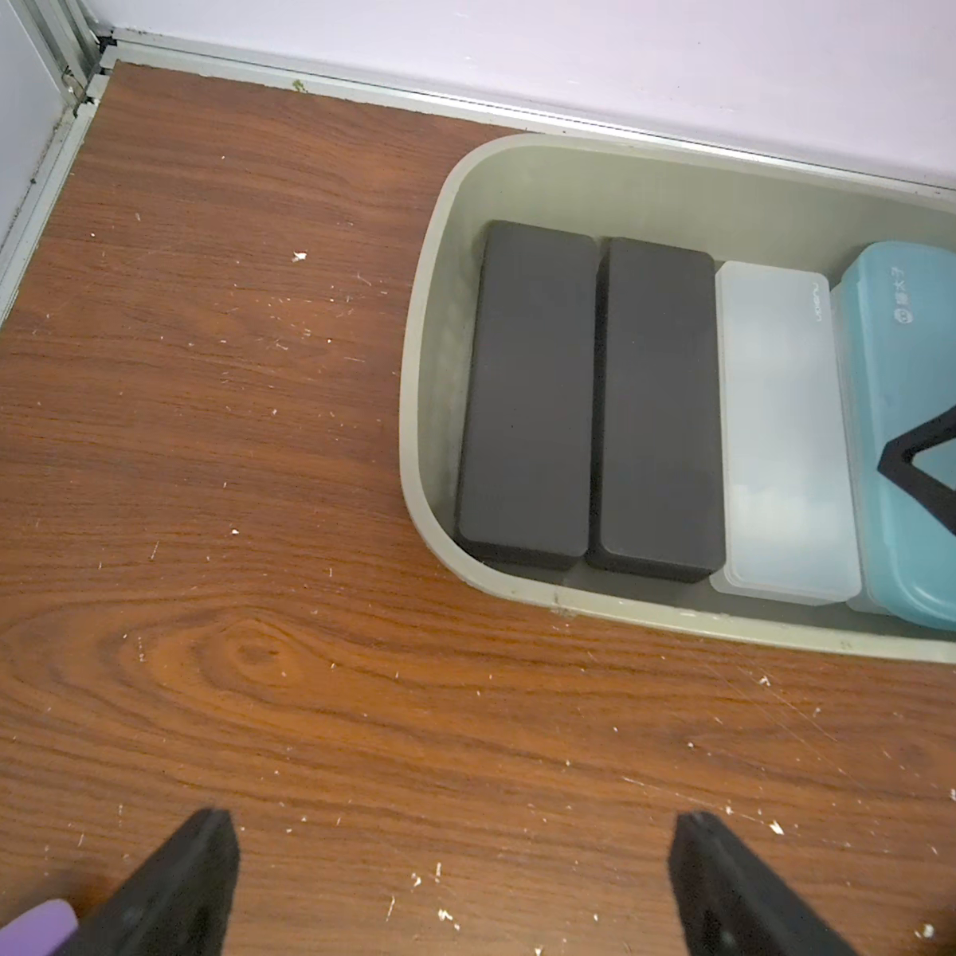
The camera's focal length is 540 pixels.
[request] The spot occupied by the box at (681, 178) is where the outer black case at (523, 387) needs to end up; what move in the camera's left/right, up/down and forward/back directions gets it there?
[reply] right: 9.8 cm / up: 12.2 cm / forward: 2.4 cm
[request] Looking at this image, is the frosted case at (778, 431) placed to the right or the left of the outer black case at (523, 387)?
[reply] right
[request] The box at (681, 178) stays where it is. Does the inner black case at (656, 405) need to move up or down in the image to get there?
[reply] up
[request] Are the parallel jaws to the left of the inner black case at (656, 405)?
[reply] yes
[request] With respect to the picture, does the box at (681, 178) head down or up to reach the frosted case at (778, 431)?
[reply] down
